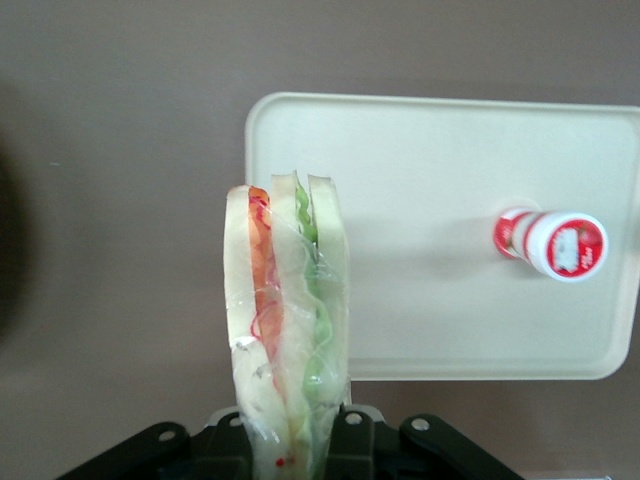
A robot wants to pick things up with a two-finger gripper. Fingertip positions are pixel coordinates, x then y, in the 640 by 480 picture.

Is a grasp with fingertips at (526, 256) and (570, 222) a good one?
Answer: No

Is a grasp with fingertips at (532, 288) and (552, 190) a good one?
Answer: Yes

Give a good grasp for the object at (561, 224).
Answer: [[535, 284], [565, 198]]

